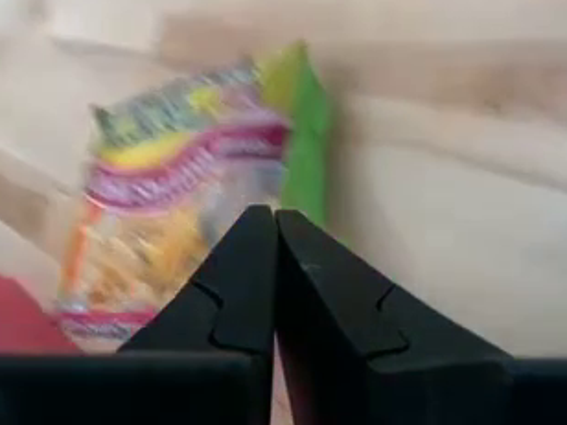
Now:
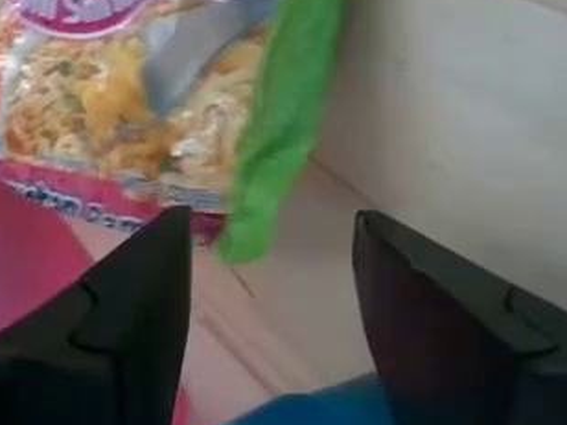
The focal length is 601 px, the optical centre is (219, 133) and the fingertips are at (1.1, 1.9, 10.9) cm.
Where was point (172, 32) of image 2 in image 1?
[221, 196]
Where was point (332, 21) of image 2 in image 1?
[320, 180]
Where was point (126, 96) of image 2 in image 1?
[192, 242]
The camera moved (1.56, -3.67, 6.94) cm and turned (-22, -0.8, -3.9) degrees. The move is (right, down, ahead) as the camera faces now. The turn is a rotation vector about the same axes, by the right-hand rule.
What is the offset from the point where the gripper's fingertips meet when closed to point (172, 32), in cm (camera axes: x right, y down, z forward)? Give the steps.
Match in image 1: (221, 196)
Lens distortion: small
Without the rotation = (221, 196) rotated by (22, 0.8, 3.9) degrees = (233, -39)
Parallax in y = -39 - 32 = -71 px
Pixels from centre = -39 - 133 = -172 px
Depth = (focal length * move down - pixels from centre * move ahead) / parallax = (601 * (-3.67) - (-172) * 6.94) / (-71) = (-2205.67 - (-1193.68)) / (-71) = -1011.99 / (-71) = 14.3 cm
Right of the camera = (x - centre x) * depth / focal length = (172 - 219) * 14.3 / 601 = -1.1 cm
Down from the camera = (y - centre y) * depth / focal length = (32 - 133) * 14.3 / 601 = -2.4 cm
Offset = (right, down, depth) - fingertips = (-1.1, -2.4, 14.3) - (1.1, 1.9, 10.9) = (-2.2, -4.3, 3.4) cm
If I closed now, would that point be between the fingertips? no
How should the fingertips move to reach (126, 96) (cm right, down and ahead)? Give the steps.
Match in image 1: (192, 242)
Lens distortion: small
Without the rotation = (192, 242) rotated by (22, 0.8, 3.9) degrees = (201, 7)
Parallax in y = 7 - 96 = -89 px
Pixels from centre = 7 - 133 = -126 px
Depth = (focal length * move down - pixels from centre * move ahead) / parallax = (601 * (-3.67) - (-126) * 6.94) / (-89) = (-2205.67 - (-874.44)) / (-89) = -1331.23 / (-89) = 15.0 cm
Right of the camera = (x - centre x) * depth / focal length = (126 - 219) * 15.0 / 601 = -2.3 cm
Down from the camera = (y - centre y) * depth / focal length = (96 - 133) * 15.0 / 601 = -0.9 cm
Offset = (right, down, depth) - fingertips = (-2.3, -0.9, 15.0) - (1.1, 1.9, 10.9) = (-3.4, -2.8, 4.1) cm
If I closed now, would that point be between the fingertips? no
